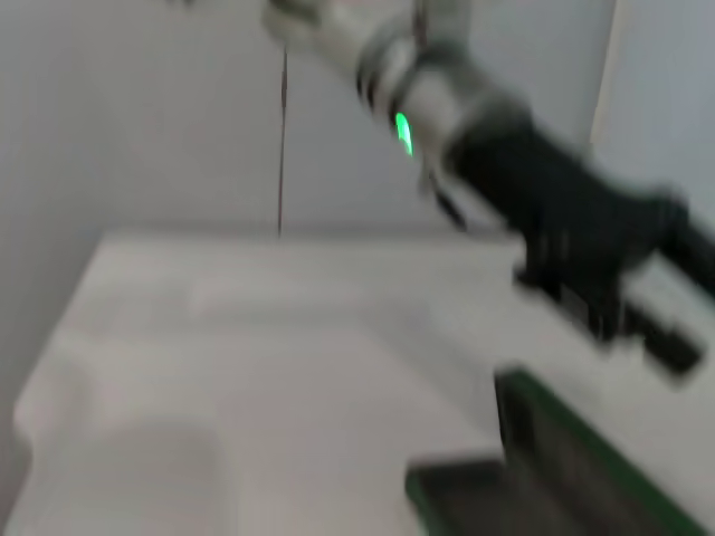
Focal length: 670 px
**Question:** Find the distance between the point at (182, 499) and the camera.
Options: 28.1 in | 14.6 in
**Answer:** 14.6 in

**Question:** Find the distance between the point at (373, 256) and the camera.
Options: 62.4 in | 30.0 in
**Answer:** 30.0 in

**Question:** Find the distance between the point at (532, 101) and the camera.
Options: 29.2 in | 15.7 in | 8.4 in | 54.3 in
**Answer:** 29.2 in

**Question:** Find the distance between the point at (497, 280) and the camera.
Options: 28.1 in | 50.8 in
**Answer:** 28.1 in

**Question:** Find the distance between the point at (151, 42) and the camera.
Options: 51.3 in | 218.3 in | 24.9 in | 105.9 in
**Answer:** 24.9 in

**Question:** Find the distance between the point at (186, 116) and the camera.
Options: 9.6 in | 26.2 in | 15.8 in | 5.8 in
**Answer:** 26.2 in

